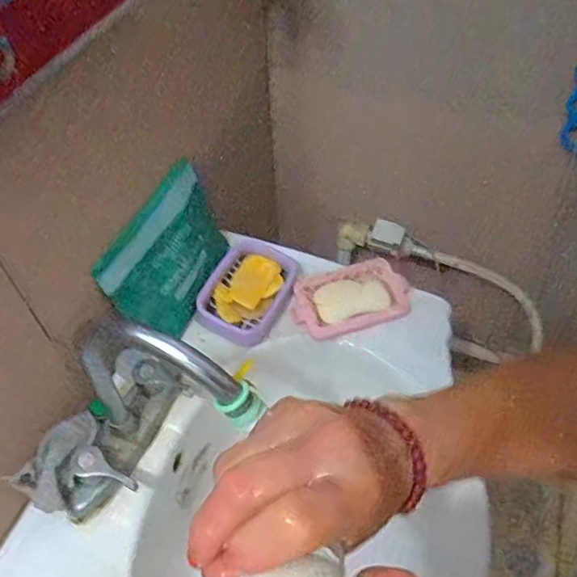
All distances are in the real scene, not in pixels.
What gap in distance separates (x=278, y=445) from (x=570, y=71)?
22.11 inches

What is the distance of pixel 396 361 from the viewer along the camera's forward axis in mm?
651

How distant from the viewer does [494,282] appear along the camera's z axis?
0.899 meters

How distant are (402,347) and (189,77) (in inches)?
20.29

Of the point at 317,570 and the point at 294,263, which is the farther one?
the point at 294,263

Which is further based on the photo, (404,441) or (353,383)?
(353,383)

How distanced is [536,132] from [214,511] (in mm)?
630

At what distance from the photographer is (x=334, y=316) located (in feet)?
2.136

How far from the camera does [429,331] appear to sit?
65.5 cm

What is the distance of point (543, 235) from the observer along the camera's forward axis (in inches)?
31.11

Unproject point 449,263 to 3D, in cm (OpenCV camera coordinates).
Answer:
(26.9, -4.2, 89.8)

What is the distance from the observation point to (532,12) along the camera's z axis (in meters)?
0.501

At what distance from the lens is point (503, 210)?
0.779 metres

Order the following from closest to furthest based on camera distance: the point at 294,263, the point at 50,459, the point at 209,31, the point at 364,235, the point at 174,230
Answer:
the point at 50,459 → the point at 174,230 → the point at 294,263 → the point at 209,31 → the point at 364,235

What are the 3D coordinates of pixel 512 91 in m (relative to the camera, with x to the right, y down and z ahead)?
(0.261, -0.229, 0.627)

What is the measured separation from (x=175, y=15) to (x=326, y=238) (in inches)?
16.38

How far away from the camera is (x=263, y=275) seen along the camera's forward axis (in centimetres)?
66.4

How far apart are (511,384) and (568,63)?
418 mm

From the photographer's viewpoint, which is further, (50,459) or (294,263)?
(294,263)

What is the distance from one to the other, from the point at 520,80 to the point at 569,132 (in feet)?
0.406

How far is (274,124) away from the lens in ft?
2.689

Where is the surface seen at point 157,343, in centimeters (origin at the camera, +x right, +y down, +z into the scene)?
(-8.7, 3.6, 35.8)

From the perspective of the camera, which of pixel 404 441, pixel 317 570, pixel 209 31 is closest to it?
pixel 317 570
